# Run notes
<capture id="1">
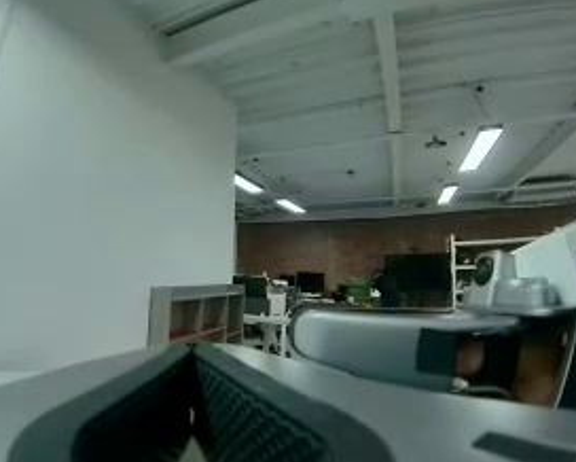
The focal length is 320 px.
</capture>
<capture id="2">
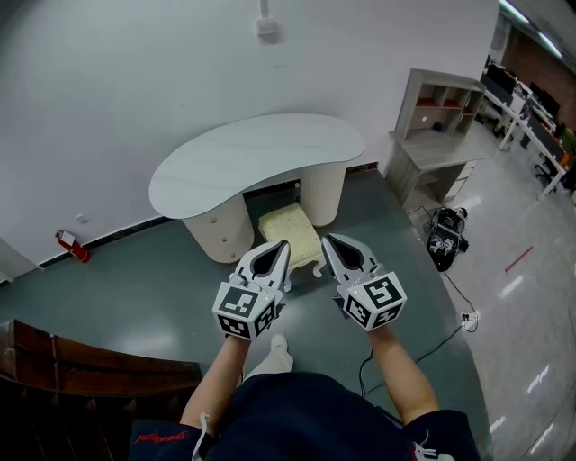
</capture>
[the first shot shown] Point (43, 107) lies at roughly 0.93 meters from the camera.
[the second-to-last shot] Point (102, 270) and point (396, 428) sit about 1.46 meters from each other.
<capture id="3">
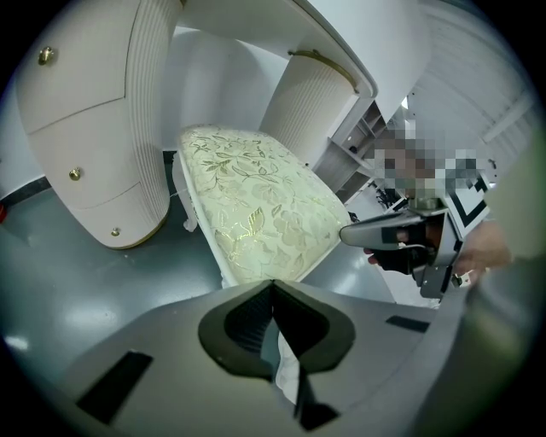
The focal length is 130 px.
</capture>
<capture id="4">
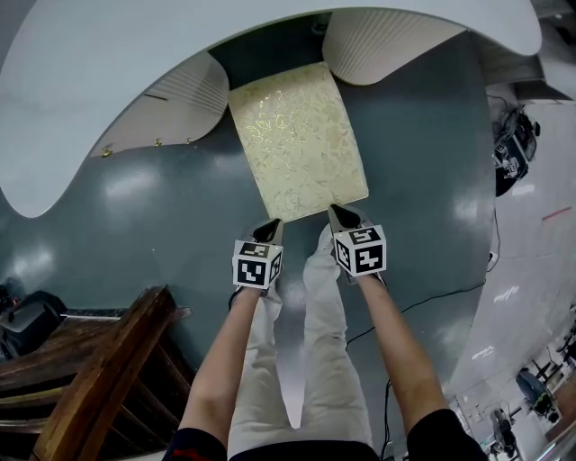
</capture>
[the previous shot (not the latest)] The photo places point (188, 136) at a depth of 0.18 meters.
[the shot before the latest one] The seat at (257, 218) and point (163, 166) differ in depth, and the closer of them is the seat at (257, 218).
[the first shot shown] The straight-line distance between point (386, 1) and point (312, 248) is 4.60 meters.
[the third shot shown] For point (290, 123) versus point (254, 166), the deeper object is point (290, 123).
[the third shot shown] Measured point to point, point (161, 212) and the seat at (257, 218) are 0.51 meters apart.
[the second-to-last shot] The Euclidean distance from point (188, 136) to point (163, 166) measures 0.33 meters.
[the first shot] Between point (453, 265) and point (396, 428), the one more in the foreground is point (396, 428).
